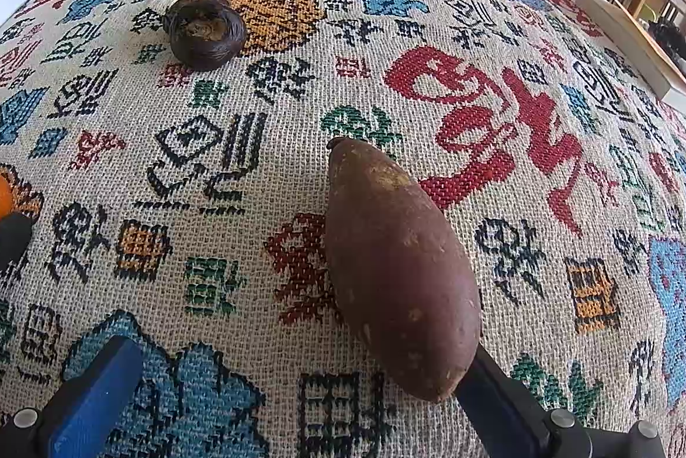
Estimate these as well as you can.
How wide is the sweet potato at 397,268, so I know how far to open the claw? 0.038 meters
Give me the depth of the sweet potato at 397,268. 0.086 meters
